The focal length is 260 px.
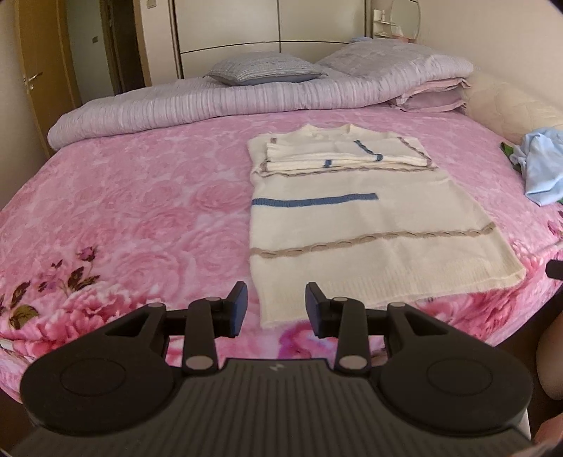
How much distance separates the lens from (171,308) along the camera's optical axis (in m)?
0.297

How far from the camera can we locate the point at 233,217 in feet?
1.442

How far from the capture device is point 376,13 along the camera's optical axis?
1.595m

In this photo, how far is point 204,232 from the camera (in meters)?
0.413

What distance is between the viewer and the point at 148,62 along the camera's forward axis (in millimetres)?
1769

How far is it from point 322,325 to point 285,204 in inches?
13.91

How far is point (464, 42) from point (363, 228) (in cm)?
157.5

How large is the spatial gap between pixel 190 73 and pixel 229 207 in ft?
6.819

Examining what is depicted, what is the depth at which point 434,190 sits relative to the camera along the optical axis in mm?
469

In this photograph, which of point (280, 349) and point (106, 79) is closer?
point (280, 349)

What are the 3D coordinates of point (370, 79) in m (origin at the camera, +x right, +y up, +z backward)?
(0.370, 0.570, -0.876)

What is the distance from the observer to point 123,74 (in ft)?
8.886

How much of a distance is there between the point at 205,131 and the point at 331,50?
6.374 ft

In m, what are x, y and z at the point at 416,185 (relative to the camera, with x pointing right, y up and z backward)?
(0.289, 0.081, -0.484)

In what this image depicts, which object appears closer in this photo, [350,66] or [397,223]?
[397,223]

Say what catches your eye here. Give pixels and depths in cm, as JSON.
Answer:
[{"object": "grey cushion", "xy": [264, 69], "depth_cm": 89.1}, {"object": "sweater", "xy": [352, 218], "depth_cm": 40.5}, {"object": "lilac quilt", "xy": [211, 98], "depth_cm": 84.7}]

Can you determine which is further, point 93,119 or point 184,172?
point 93,119

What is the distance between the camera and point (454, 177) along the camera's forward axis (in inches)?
21.03
